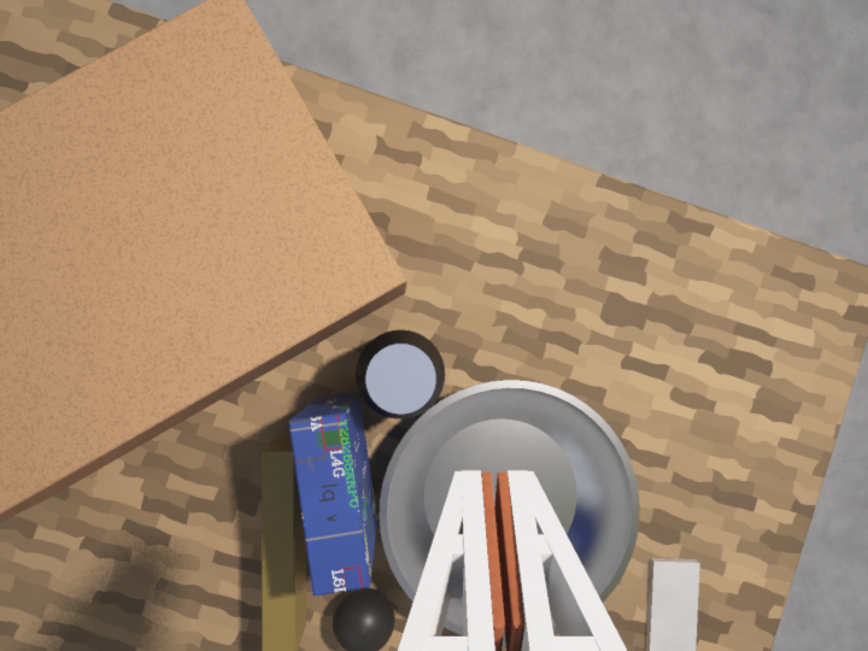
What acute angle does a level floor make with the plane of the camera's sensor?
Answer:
3°.
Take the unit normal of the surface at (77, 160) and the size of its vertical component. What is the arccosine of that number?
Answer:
0°.
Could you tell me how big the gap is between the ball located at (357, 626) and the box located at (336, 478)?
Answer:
33 mm.
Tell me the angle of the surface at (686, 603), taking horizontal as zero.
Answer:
0°.
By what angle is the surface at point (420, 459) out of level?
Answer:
43°.
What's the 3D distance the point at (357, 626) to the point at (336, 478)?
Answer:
117 mm.
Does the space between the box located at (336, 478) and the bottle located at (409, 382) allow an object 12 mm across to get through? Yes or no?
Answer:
No.
